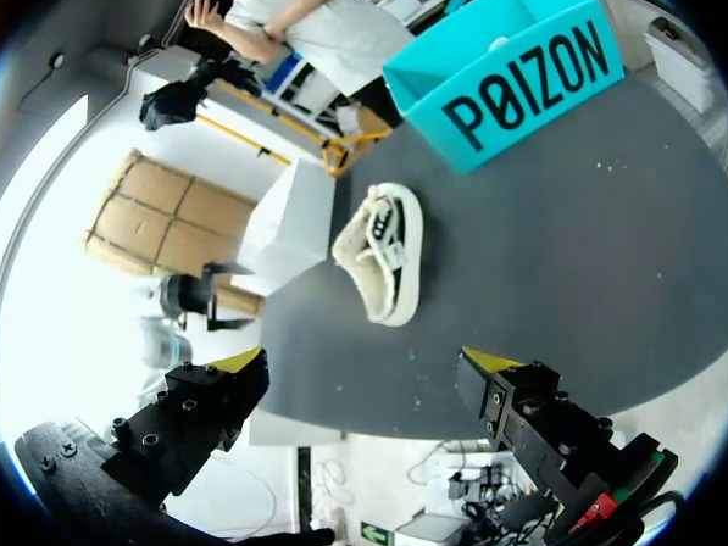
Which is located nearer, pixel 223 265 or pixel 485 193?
pixel 485 193

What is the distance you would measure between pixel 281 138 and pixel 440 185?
6.828 feet

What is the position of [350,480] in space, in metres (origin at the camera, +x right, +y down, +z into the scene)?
(-0.077, 1.252, 1.175)

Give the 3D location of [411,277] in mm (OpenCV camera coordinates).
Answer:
(72, 7, 386)

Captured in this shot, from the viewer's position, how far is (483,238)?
0.330 m

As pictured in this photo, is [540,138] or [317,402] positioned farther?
[317,402]

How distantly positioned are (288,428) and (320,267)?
40.12 inches

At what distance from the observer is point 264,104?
1.705 metres

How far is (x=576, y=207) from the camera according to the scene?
22.9cm

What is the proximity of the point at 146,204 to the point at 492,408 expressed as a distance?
1.882 metres

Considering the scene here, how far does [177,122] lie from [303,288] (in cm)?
140.2

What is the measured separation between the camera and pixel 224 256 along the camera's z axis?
147.6 cm

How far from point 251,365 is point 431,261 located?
13.18 inches

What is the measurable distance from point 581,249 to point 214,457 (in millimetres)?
1895

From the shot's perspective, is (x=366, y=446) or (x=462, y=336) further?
(x=366, y=446)

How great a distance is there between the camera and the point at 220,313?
4.762 feet

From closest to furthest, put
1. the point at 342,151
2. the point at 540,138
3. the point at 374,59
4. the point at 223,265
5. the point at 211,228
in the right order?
the point at 540,138
the point at 223,265
the point at 374,59
the point at 211,228
the point at 342,151

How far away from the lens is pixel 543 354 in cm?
22.1

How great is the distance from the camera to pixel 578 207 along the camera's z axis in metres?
0.227

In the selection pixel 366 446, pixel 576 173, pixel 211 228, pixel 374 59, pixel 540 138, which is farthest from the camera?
pixel 211 228

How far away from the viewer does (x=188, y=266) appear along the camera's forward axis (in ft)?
4.269

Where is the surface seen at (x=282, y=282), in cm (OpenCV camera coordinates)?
(-25.0, 2.9, 76.4)

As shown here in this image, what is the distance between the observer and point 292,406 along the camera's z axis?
545mm
